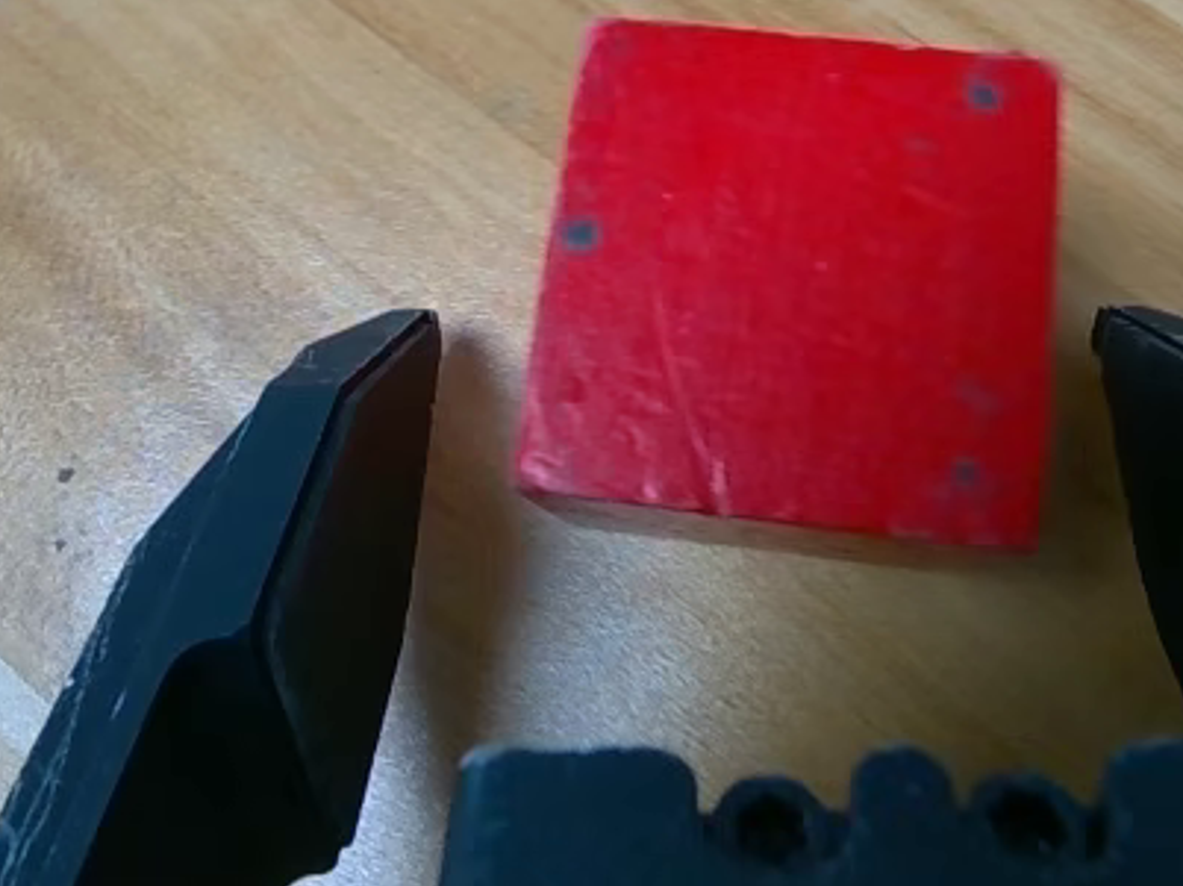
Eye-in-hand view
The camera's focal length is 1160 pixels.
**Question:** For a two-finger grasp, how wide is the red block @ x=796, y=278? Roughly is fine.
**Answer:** About 45 mm, judging by the image.

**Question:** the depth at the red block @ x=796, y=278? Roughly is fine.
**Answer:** The red block @ x=796, y=278 sits about 102 mm away.

